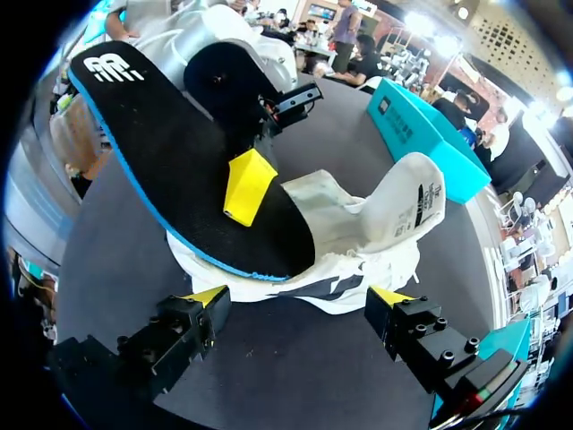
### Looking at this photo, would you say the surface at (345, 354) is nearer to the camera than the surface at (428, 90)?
Yes.

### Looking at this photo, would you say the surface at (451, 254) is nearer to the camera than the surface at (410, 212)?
No.

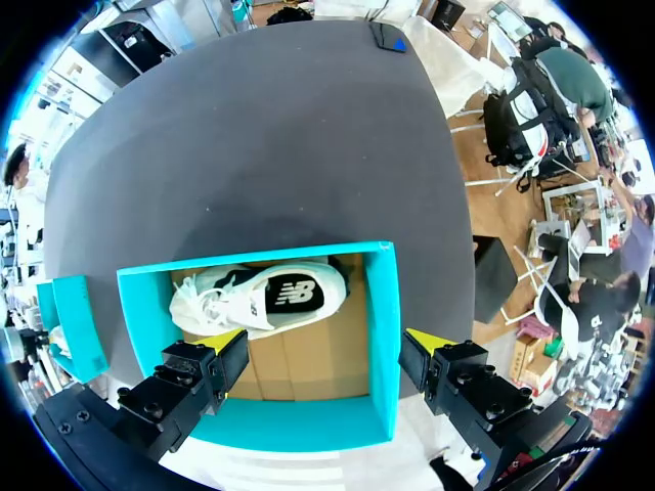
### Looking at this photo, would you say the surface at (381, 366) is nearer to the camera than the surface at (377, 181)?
Yes.

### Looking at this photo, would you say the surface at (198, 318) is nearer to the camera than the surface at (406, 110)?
Yes.

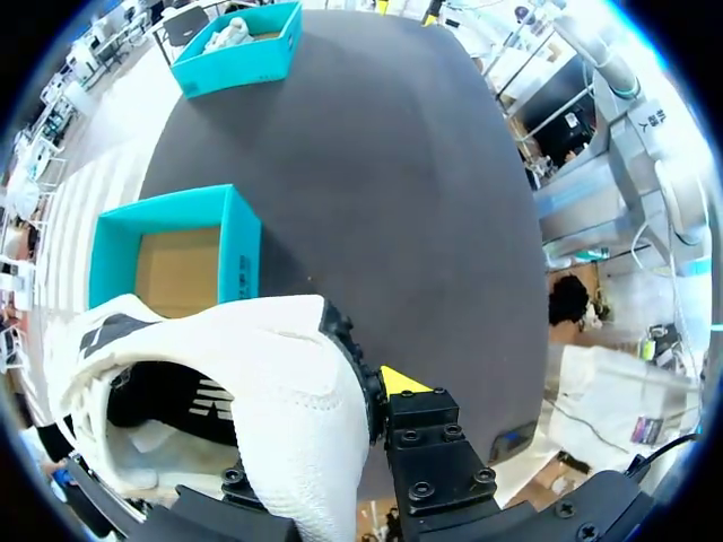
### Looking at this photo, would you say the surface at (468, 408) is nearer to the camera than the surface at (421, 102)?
Yes.

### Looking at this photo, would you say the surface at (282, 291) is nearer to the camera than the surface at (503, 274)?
Yes.

